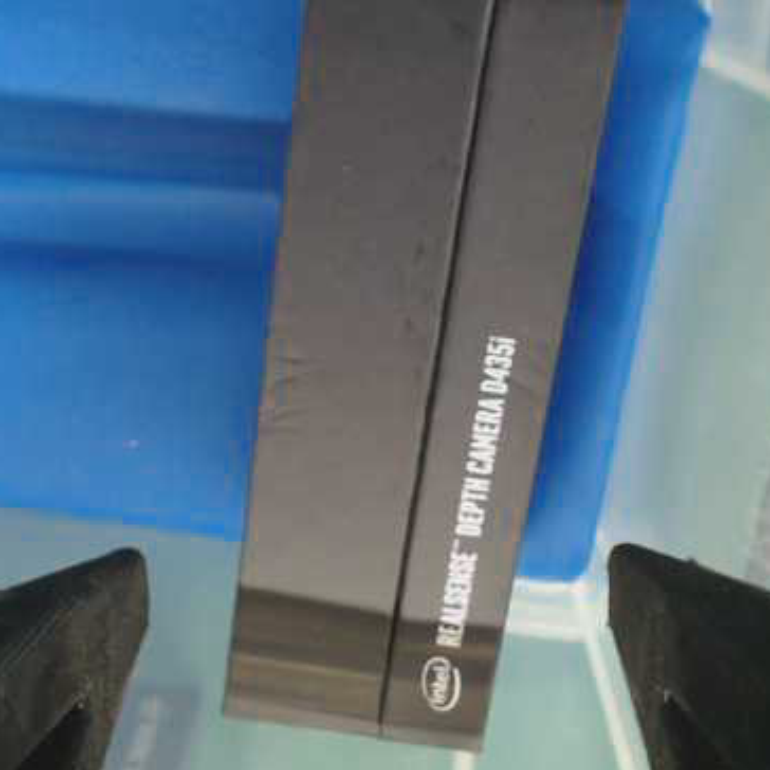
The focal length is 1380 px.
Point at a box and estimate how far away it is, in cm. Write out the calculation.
Pixel: (426, 360)
Edge pixels: (268, 342), (555, 377)
Apparent size = √((555 - 268)² + (377 - 342)²) = 289 px
Actual size ≈ 5.2 cm
Depth = focal length · actual size / apparent size = 1380 · 5.2 / 289 = 24.8 cm
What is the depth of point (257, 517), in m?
0.257
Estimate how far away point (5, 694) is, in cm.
11.3
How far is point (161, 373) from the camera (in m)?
0.338
